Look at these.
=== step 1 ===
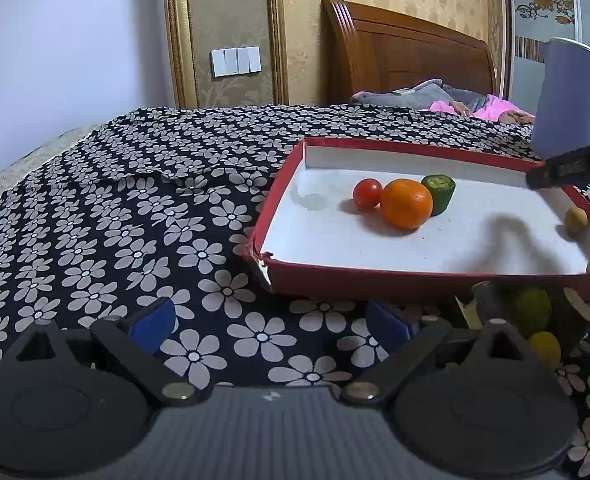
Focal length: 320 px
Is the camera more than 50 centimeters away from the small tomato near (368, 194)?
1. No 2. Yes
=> 1
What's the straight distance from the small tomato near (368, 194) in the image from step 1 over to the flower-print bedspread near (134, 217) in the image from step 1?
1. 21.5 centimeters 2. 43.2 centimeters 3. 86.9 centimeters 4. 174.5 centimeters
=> 1
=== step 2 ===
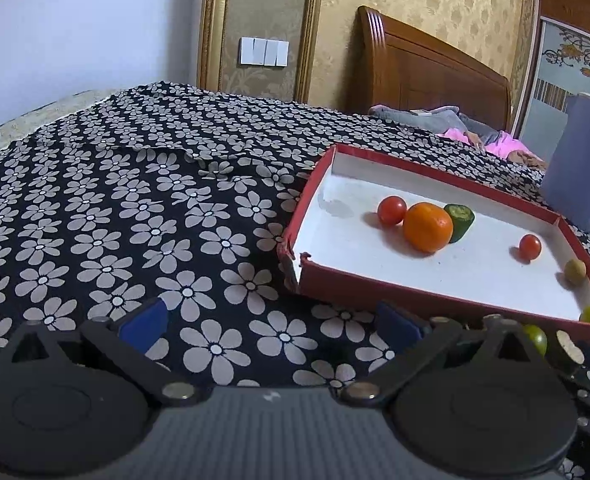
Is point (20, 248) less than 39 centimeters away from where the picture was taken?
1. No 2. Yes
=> 2
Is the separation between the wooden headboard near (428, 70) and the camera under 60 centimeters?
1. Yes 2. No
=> 2
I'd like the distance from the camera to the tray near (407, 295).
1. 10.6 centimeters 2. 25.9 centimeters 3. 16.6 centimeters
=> 3
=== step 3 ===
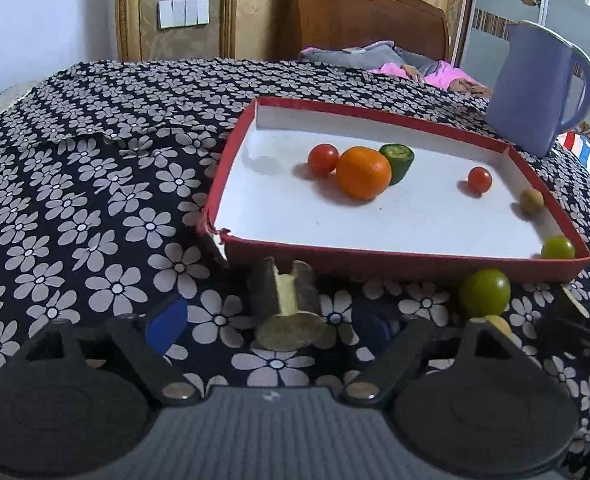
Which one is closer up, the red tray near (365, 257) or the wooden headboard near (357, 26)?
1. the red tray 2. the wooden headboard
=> 1
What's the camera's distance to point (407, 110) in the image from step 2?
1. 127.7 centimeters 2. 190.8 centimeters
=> 1
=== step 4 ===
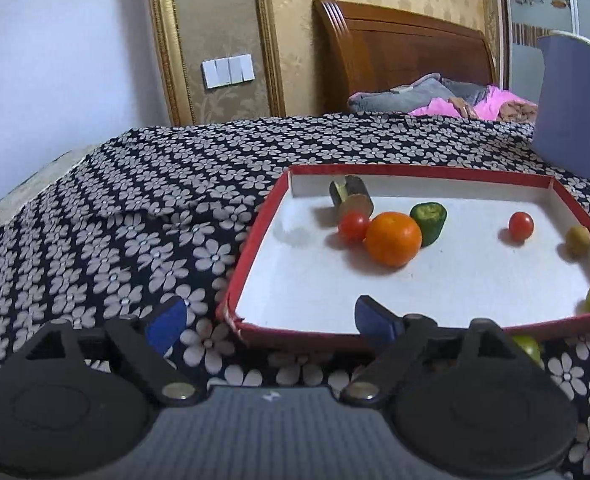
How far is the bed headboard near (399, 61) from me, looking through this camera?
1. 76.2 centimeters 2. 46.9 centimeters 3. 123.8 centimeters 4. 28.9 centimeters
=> 3
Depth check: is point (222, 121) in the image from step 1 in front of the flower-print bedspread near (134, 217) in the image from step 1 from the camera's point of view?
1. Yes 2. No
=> 2
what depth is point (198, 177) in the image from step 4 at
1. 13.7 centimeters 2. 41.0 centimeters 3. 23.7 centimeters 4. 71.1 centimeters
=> 2
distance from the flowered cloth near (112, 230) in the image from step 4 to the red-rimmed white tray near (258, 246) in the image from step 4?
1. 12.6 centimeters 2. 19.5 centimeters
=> 2
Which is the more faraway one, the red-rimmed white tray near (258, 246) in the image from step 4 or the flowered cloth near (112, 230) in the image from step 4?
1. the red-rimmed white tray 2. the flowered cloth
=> 2
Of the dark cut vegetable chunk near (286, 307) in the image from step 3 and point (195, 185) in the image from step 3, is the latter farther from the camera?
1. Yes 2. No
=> 1
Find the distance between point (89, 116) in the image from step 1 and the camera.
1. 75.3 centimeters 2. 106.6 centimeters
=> 1
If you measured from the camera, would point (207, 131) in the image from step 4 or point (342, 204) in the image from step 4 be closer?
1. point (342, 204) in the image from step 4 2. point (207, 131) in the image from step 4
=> 1
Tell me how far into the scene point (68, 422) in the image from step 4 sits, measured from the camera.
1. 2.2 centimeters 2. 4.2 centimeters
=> 2
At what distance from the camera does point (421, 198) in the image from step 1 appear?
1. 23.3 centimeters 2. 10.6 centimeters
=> 1
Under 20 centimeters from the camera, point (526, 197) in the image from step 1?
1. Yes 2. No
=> 2
